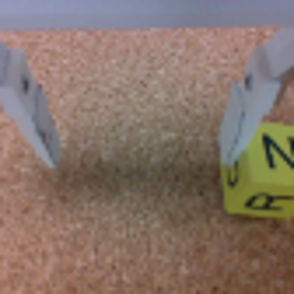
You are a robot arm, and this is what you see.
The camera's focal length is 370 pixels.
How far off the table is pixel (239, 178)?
2.7 cm.
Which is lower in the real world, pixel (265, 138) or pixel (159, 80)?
Pixel (159, 80).
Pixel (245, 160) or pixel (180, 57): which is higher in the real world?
Pixel (245, 160).
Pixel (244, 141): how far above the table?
4.4 cm.
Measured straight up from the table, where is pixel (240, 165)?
3.1 cm.
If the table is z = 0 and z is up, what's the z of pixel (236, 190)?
2.1 cm.
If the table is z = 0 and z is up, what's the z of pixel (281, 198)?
2.5 cm.
